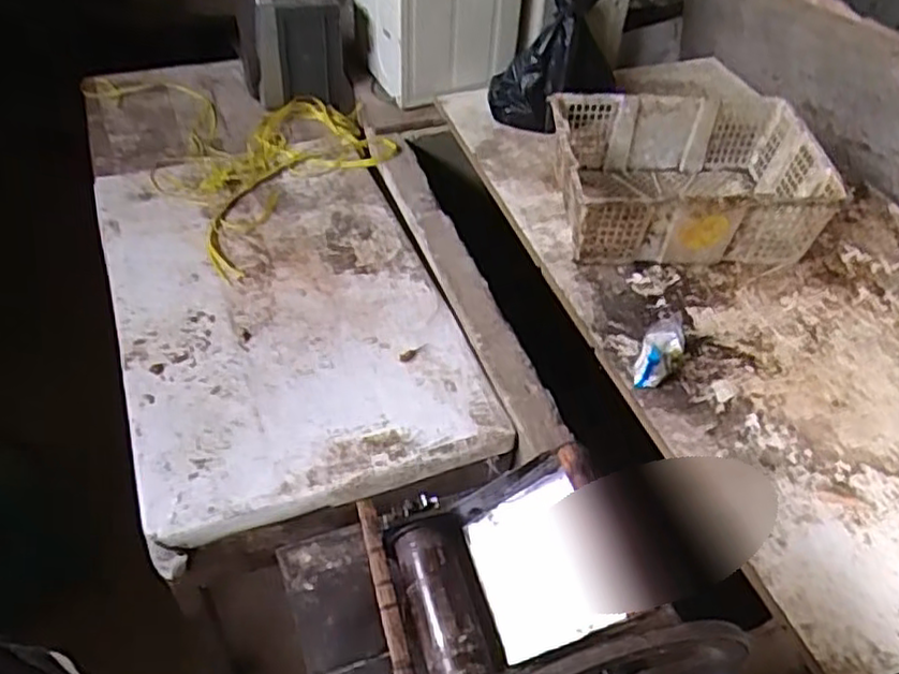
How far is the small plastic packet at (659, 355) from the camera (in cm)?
115.6
